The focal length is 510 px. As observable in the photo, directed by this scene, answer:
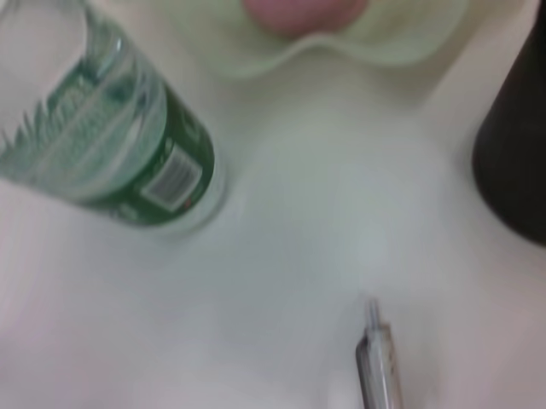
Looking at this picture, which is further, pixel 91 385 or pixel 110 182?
pixel 91 385

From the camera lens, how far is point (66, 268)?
25.1 centimetres

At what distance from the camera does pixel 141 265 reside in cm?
24.5

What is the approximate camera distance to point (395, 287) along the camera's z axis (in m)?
0.22

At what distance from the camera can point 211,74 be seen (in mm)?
264

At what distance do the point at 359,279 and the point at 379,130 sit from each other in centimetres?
7.0

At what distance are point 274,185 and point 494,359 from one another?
119mm

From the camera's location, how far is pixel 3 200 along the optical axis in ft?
0.87

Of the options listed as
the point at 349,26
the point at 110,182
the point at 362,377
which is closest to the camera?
the point at 110,182

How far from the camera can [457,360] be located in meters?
0.21

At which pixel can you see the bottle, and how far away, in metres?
(112, 145), 0.153 metres

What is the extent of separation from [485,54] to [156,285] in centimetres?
18.7

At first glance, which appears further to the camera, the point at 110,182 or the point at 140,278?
the point at 140,278

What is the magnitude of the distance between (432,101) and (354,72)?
0.04m

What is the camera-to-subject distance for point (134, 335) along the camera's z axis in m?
0.24

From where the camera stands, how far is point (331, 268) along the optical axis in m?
0.23

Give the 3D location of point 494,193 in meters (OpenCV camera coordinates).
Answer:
(0.087, -0.005, 0.209)

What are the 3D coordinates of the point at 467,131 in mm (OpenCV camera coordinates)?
(85, -34, 235)
